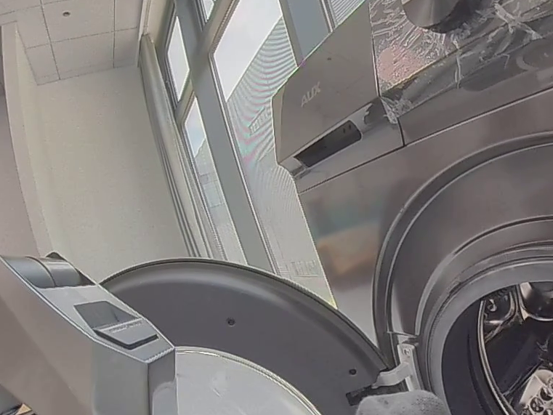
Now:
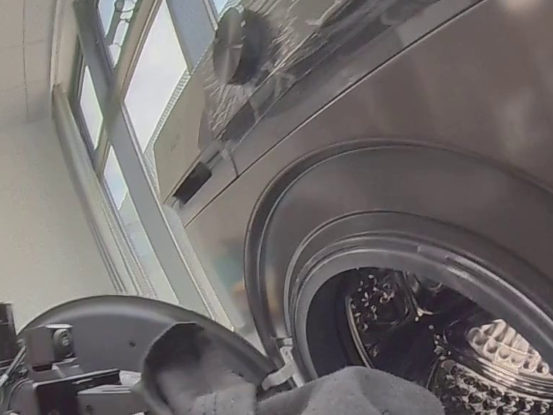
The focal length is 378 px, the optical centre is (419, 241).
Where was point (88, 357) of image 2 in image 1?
[176, 329]
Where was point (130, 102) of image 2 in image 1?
[219, 58]
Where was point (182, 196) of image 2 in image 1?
[306, 158]
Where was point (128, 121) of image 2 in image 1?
[215, 75]
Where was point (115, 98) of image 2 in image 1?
[204, 52]
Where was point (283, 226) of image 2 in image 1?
[452, 213]
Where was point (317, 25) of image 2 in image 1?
out of view
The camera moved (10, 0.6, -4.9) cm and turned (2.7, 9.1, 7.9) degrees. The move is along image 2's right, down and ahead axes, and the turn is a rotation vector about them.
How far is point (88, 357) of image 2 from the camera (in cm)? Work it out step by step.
In image 1: (176, 329)
Lens distortion: too large to triangulate
Estimated depth ≈ 33.0 cm
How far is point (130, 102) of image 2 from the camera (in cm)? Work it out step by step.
In image 1: (219, 58)
Lens distortion: too large to triangulate
Estimated depth ≈ 216.1 cm
